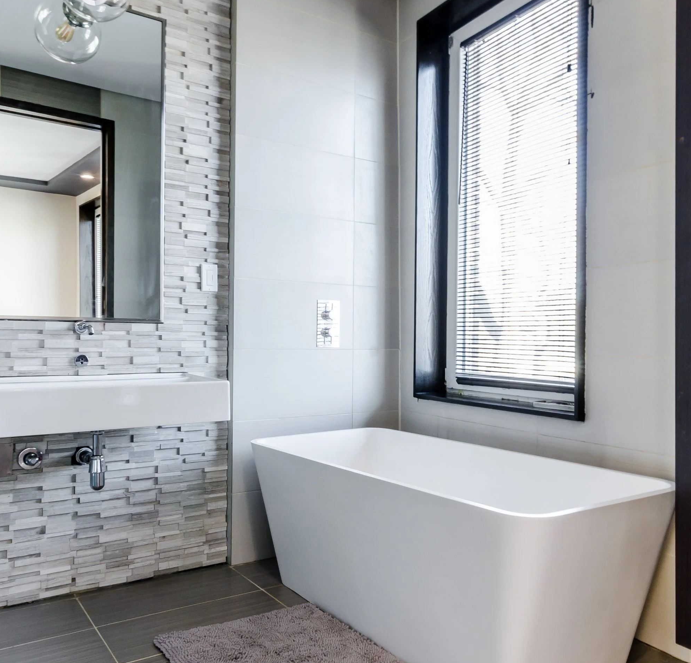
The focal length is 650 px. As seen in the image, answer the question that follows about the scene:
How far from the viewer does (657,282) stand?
2.18 m

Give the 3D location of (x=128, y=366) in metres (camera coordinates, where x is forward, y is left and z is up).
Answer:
(2.64, 0.90, -0.14)

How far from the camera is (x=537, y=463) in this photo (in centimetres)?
238

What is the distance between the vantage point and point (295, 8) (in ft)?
9.97

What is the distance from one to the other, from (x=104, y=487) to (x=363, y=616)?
117cm

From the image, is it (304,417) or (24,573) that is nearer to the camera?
(24,573)

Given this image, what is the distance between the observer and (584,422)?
95.3 inches

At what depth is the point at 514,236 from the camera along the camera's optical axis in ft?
9.44

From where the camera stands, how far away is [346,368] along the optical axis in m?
3.20

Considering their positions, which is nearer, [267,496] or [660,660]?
[660,660]

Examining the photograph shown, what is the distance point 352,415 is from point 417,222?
1.03 metres

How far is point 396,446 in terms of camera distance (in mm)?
2956

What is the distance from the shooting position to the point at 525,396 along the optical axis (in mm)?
2831

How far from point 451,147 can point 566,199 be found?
822 mm

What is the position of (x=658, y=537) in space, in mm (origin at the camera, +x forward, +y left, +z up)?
(1922, -905, -598)

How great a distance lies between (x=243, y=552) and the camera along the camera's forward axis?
9.51 ft

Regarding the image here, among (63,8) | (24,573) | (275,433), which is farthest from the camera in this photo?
(275,433)

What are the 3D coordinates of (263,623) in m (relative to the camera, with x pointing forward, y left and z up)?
(2.26, 0.29, -1.02)

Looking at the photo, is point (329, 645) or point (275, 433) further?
point (275, 433)

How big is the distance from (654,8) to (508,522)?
1.78 metres

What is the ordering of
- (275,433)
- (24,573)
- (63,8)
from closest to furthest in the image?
(63,8), (24,573), (275,433)

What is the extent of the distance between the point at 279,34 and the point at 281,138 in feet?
1.60

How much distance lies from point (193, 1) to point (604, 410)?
240 centimetres
